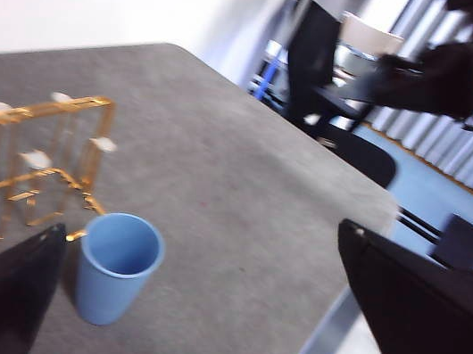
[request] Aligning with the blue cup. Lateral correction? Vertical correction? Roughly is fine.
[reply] left: 93 mm / down: 191 mm
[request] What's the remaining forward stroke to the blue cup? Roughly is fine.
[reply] 284 mm
